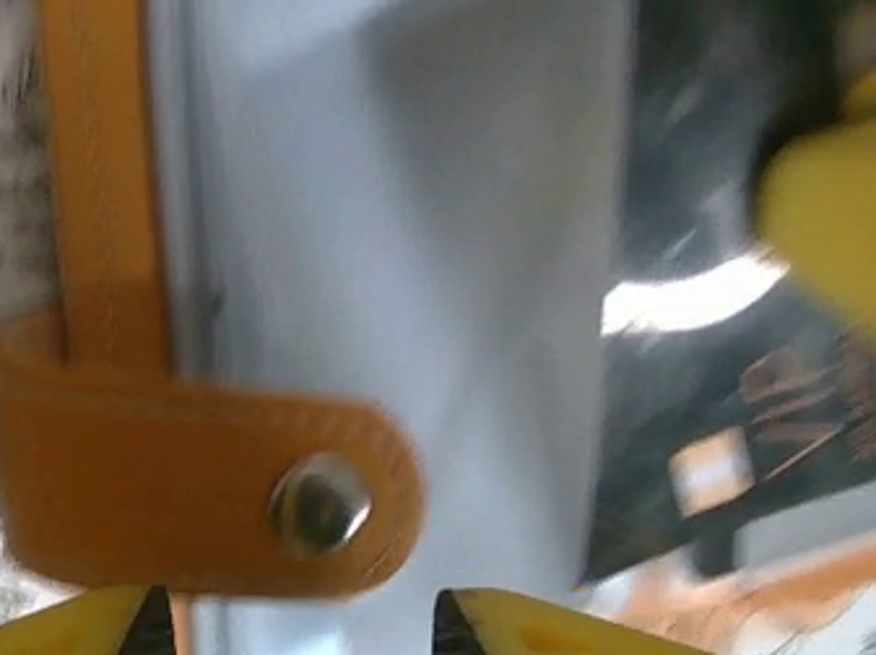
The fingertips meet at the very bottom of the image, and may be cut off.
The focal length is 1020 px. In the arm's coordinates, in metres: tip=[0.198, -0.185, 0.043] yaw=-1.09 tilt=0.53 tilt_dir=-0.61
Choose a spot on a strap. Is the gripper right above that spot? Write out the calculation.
Strap: pixel (204, 482)
Spot straight below the gripper: (278, 599)
Offset right in the image: about -0.006 m
Offset up in the image: about 0.012 m
Image right, in the arm's axes = (cos(yaw), sin(yaw)) = (cos(-1.09), sin(-1.09)) = (0.462, -0.887)
Image up, in the arm's axes = (-sin(yaw), cos(yaw)) = (0.887, 0.462)
Move = offset right * image right + offset up * image up = -0.006 * (0.462, -0.887) + 0.012 * (0.887, 0.462) = (0.008, 0.011) m
New position = tip + move = (0.198, -0.185) + (0.008, 0.011) = (0.206, -0.174) m
Length of the move = sqrt(0.008^2 + 0.011^2) = 0.014 m
Lined up (within 0.02 m)? 0.014 < 0.02, so yes
